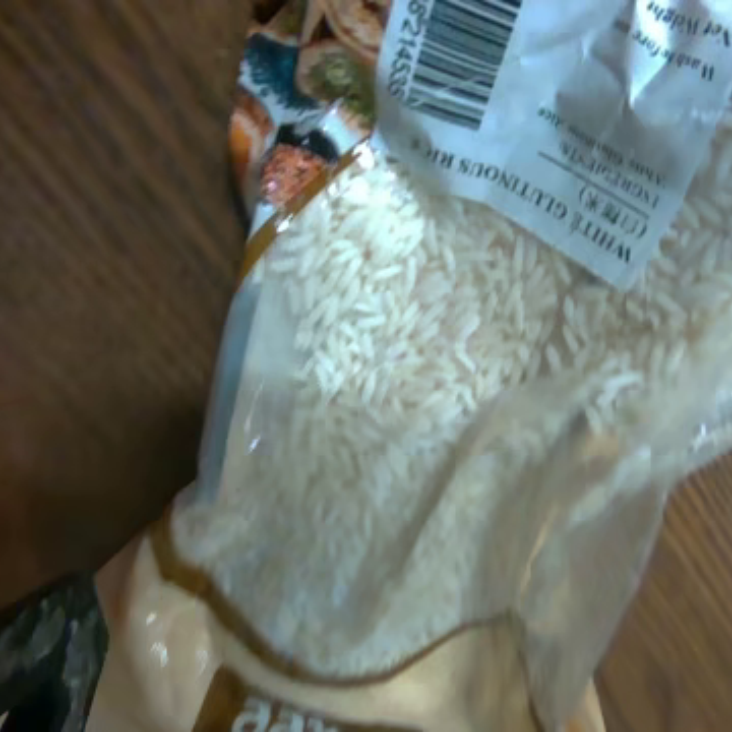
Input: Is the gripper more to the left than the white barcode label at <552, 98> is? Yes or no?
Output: Yes.
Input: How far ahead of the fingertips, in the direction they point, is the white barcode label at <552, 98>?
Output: Around 25mm.
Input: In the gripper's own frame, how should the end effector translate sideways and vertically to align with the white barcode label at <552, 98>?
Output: Right 14mm, up 67mm.
